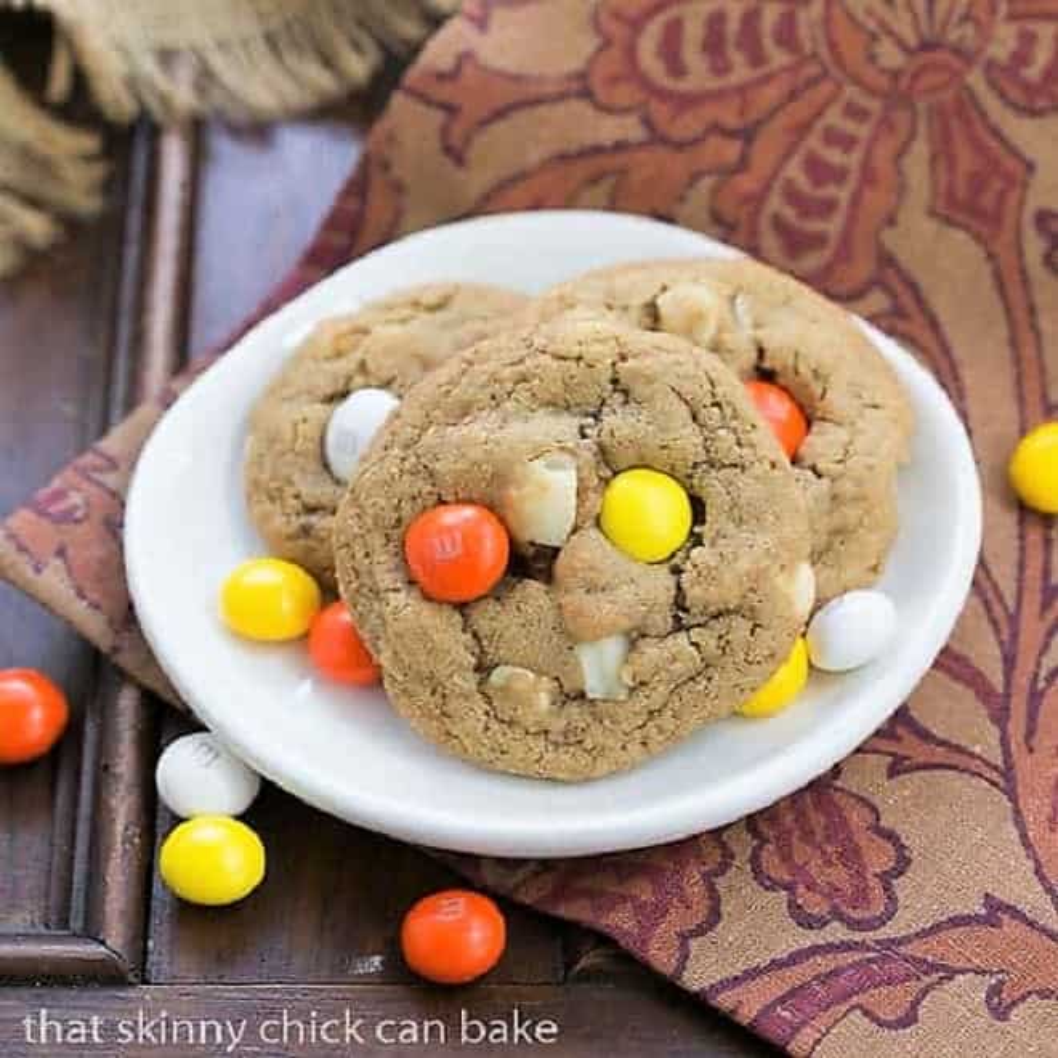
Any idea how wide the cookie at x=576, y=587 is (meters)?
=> 0.068
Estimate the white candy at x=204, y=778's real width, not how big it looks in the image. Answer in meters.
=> 0.015
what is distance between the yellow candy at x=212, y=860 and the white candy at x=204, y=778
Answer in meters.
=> 0.015
